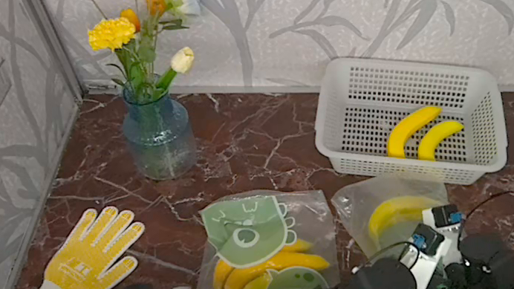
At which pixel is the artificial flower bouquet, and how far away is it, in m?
(132, 36), 0.881 m
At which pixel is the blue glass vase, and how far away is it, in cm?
(158, 136), 100.2 cm
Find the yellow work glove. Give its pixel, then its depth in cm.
(93, 260), 95.8 cm
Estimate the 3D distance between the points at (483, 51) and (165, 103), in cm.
69.3
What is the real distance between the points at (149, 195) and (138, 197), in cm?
2.1
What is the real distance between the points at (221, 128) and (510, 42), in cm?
65.2
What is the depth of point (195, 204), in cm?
104.9
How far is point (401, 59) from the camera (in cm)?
121.4
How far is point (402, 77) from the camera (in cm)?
115.0
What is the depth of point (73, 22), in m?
1.13
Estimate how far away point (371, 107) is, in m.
1.19
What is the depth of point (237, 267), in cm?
91.5
